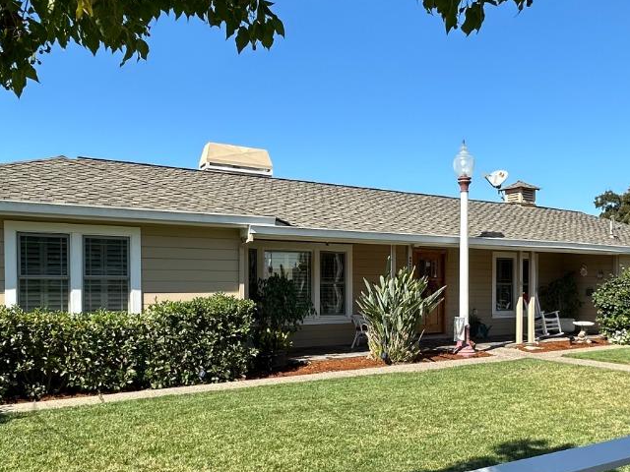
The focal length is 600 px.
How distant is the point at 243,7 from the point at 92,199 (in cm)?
815

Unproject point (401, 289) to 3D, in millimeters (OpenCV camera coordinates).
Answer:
(1803, 1170, 12189)

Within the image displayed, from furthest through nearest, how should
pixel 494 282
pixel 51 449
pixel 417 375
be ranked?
pixel 494 282 → pixel 417 375 → pixel 51 449

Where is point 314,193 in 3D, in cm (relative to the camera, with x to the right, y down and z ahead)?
(6, -104, 1670)

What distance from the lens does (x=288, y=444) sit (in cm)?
594

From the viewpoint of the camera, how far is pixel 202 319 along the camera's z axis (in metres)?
10.1

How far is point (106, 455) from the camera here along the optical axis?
224 inches

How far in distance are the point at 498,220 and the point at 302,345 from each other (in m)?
7.67

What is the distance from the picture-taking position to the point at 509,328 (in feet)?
55.8

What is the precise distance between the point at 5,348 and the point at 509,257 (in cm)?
1341

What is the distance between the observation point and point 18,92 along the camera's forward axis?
3.64 m

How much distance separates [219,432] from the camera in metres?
6.53

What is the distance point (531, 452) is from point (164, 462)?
3398mm

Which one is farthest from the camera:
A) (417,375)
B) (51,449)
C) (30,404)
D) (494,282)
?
(494,282)

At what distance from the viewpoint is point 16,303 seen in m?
10.00

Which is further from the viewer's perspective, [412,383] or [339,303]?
[339,303]

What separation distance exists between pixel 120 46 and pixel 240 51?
0.67 m

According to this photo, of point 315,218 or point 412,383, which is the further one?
point 315,218

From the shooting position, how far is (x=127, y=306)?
10827mm

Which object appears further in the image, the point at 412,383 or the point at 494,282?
the point at 494,282

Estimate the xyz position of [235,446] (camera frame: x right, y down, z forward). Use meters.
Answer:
(-0.78, 2.15, 5.92)

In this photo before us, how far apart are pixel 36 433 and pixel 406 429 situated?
4057 millimetres

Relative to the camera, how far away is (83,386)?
9156mm
